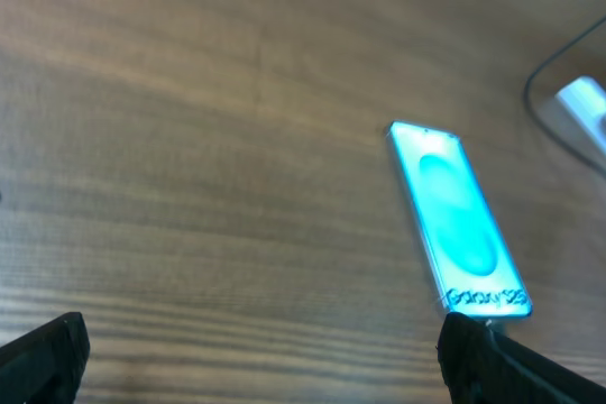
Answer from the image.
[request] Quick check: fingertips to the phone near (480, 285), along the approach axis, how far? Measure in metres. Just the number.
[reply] 0.104
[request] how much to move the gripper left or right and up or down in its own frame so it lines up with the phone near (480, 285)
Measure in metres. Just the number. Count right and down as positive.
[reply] [+0.130, +0.069]
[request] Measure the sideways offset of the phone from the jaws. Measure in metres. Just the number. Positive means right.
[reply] +0.130
